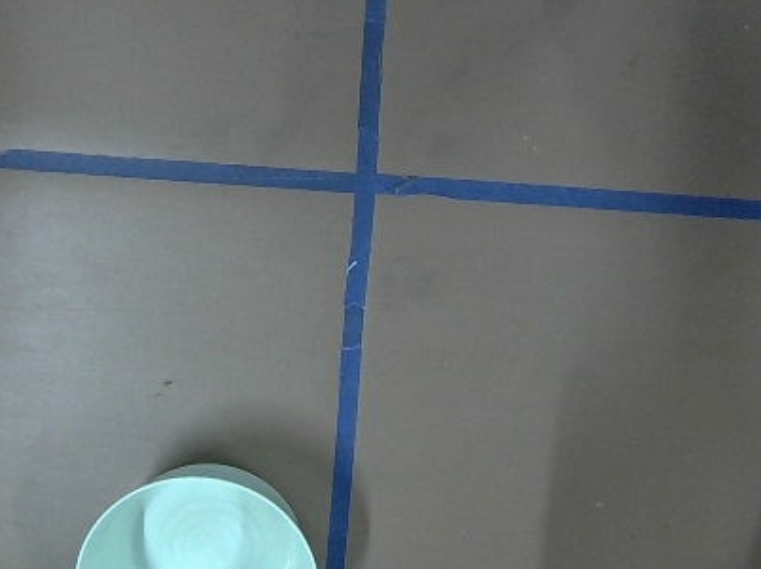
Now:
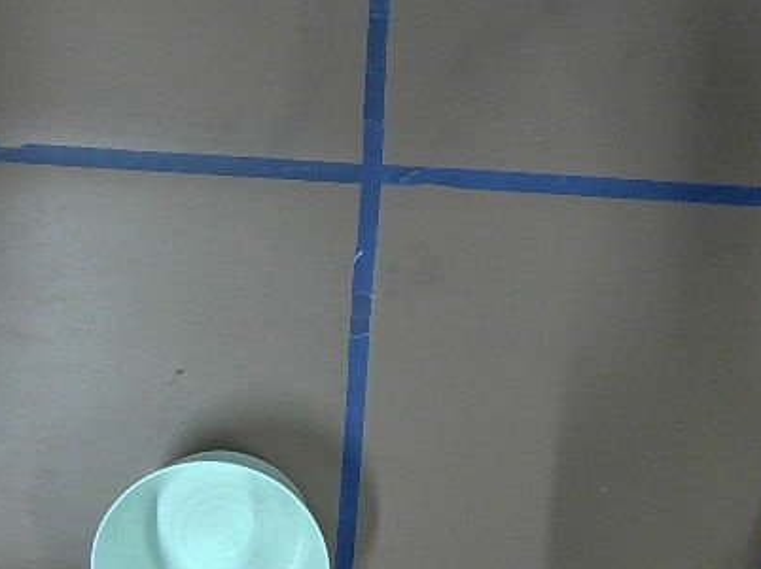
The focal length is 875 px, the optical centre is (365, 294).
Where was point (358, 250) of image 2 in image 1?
[351, 261]
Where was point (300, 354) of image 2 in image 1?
[291, 366]
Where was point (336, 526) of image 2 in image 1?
[326, 540]
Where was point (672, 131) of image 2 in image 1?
[674, 143]
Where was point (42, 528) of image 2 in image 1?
[27, 540]
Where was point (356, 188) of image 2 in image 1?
[350, 197]
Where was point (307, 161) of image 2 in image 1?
[300, 170]
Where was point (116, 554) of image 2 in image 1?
[101, 568]
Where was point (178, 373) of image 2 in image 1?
[167, 384]
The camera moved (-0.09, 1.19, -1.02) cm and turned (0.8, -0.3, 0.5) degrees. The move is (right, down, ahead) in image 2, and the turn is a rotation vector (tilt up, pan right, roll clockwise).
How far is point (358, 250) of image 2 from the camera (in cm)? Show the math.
In image 1: (351, 261)
Lens distortion: small
Corrected for the turn = (351, 261) rotated by (-0.8, 0.3, -0.5) degrees = (355, 273)
Shift in y = 273 - 250 = 23 px
Pixels from centre = 273 - 294 = -21 px
Depth = (focal length · move down - pixels from centre · move ahead) / shift = (875 · 1.19 - (-21) · (-1.02)) / 23 = (1041.25 - 21.42) / 23 = 1019.83 / 23 = 44.3 cm
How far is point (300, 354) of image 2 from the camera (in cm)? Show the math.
In image 1: (291, 366)
Lens distortion: small
Corrected for the turn = (291, 366) rotated by (-0.8, 0.3, -0.5) degrees = (296, 379)
Shift in y = 379 - 354 = 25 px
Pixels from centre = 379 - 294 = 85 px
Depth = (focal length · move down - pixels from centre · move ahead) / shift = (875 · 1.19 - 85 · (-1.02)) / 25 = (1041.25 - (-86.7)) / 25 = 1127.95 / 25 = 45.1 cm
